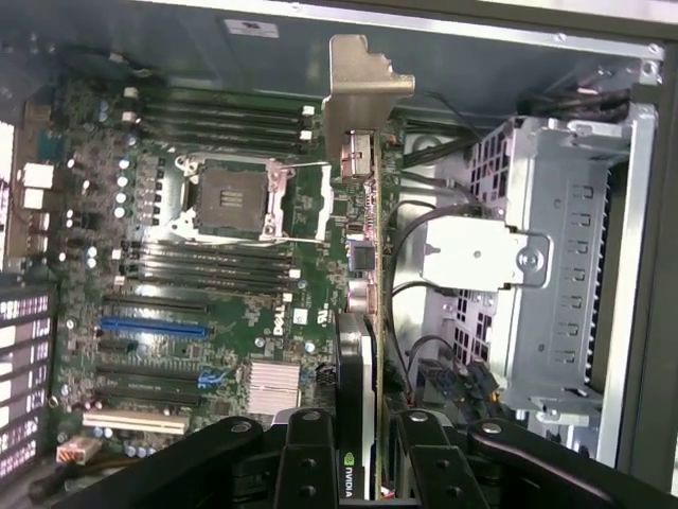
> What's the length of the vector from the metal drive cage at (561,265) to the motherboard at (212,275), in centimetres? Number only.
27.2
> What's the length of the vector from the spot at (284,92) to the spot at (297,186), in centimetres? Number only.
7.8
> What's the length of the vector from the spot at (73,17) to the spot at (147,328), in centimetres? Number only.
23.2
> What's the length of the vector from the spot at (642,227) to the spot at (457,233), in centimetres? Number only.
10.3
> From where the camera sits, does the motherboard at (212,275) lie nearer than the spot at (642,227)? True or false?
false
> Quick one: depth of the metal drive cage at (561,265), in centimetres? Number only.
28.4
